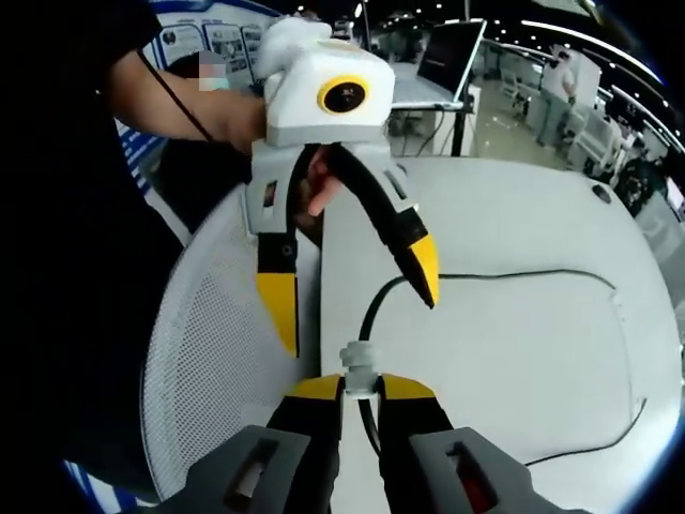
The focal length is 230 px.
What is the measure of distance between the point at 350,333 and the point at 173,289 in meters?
0.22

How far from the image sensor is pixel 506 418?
186 millimetres

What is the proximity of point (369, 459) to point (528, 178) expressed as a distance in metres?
0.70

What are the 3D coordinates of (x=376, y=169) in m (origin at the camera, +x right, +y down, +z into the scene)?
(0.016, -0.065, 0.143)

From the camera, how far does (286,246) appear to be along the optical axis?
131 mm

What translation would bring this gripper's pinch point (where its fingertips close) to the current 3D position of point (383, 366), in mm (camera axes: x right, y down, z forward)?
(34, 60, 128)

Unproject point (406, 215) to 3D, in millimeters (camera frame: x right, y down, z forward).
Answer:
(36, -34, 147)

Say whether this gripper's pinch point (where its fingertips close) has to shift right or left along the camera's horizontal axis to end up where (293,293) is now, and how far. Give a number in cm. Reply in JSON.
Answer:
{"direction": "left", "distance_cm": 3.9}

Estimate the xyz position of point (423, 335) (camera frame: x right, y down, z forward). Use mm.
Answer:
(91, 88, 270)

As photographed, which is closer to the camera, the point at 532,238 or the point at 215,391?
the point at 215,391

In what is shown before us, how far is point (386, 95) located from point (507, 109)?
489.1cm

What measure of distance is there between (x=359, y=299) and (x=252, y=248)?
15.8 centimetres

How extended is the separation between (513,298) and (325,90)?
1.139ft

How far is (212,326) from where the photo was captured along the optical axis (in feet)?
0.68

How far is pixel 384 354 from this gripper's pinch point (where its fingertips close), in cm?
14.9

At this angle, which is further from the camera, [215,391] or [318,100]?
[215,391]

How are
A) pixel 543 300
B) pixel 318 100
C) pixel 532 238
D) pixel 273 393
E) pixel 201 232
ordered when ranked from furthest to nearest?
1. pixel 532 238
2. pixel 543 300
3. pixel 273 393
4. pixel 201 232
5. pixel 318 100

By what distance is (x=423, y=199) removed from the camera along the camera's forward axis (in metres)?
0.41

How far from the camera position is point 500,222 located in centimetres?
36.3

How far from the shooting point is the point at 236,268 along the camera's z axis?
244 mm

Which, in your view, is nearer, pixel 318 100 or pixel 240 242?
pixel 318 100

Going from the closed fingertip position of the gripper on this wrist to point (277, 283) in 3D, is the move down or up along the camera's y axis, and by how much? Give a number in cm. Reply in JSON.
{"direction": "up", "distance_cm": 5.1}

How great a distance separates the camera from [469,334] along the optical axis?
261mm

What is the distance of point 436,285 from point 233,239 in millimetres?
225

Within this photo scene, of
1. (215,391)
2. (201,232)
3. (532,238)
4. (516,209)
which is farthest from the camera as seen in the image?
(516,209)

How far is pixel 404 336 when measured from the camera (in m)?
0.27

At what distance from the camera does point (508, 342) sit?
0.800ft
